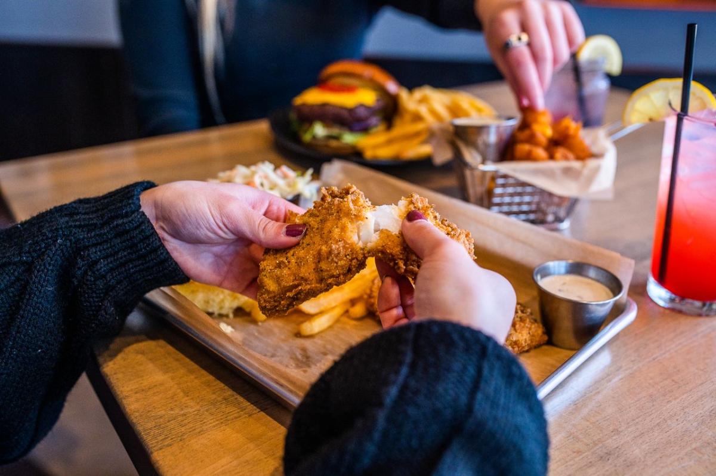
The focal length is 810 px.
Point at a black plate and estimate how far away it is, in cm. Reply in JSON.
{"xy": [314, 154], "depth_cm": 83.7}
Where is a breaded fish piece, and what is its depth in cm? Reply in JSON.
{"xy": [343, 247], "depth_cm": 50.4}
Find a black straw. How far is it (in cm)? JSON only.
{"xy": [678, 145], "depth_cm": 56.9}
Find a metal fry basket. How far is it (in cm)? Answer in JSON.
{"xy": [498, 183], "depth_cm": 70.2}
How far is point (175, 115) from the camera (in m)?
1.01
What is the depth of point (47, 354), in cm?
52.3
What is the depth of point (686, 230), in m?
0.58
